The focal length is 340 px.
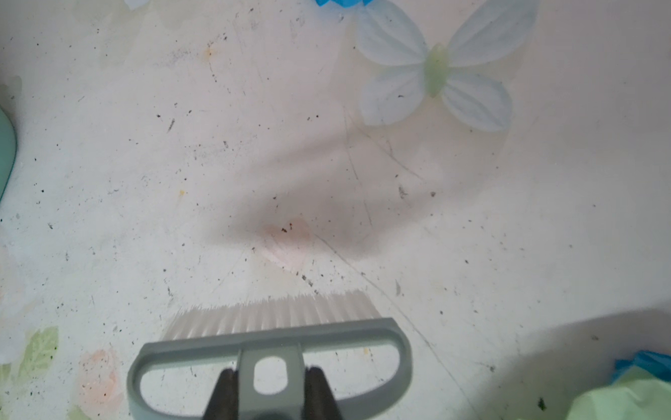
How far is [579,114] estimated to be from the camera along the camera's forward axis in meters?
0.212

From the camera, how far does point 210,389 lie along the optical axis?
0.222 meters

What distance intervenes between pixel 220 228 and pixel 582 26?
0.243 m

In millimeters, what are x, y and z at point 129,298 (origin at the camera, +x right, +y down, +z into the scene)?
(-155, 63, 233)

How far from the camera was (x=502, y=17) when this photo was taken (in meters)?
0.220

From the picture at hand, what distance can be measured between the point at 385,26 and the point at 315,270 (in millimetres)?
156

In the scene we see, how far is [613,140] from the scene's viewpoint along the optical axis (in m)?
0.210

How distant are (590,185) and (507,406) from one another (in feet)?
0.389

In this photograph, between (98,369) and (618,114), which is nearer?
(618,114)

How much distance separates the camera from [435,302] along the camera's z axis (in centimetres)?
21.3

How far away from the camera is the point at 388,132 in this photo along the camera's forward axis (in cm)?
22.2

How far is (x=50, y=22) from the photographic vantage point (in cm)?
25.9

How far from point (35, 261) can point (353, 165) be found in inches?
10.67

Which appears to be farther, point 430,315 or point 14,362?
point 14,362

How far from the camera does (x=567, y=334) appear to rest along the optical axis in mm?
206

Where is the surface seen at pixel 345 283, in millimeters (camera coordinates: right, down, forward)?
(4, 43, 218)

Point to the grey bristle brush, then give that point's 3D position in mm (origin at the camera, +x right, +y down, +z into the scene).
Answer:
[270, 334], at (-21, 36, 104)

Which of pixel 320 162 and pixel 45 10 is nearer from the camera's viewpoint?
pixel 320 162
